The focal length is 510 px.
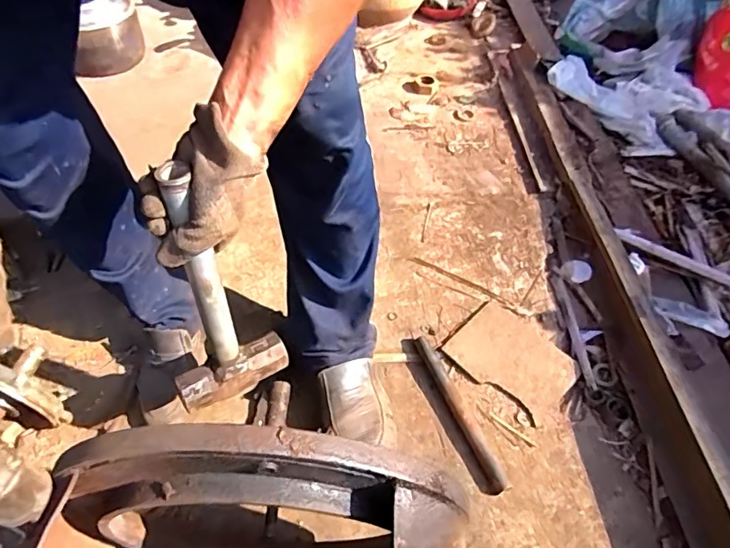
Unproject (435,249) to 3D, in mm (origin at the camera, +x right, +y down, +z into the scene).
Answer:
(140, -48, 1017)

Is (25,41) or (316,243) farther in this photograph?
(316,243)

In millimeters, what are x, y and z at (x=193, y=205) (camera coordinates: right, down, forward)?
(-151, -60, 452)

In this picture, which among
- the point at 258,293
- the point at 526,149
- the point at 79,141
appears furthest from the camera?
the point at 526,149

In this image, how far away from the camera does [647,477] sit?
763 mm

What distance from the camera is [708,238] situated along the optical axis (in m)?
1.000

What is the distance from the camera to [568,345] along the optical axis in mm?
900

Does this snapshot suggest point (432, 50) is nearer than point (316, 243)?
No

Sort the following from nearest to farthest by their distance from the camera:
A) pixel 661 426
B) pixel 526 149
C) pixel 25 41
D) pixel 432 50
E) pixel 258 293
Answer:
pixel 25 41, pixel 661 426, pixel 258 293, pixel 526 149, pixel 432 50

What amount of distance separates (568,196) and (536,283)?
22.9 centimetres

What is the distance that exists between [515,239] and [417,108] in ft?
1.572

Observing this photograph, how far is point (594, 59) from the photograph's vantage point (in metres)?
1.389

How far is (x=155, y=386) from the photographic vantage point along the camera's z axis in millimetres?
801

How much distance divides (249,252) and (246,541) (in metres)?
0.503

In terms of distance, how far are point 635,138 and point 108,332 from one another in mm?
1178

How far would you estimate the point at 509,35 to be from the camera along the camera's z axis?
5.106ft

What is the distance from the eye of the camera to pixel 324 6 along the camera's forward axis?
1.335 feet

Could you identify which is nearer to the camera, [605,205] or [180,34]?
[605,205]

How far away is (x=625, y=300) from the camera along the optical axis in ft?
2.881

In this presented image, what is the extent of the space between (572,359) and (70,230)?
2.609ft

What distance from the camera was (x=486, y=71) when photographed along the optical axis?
56.07 inches

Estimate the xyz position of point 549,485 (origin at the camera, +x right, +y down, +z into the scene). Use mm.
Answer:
(274, 314, 764)

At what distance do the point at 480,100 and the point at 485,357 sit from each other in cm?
77.6
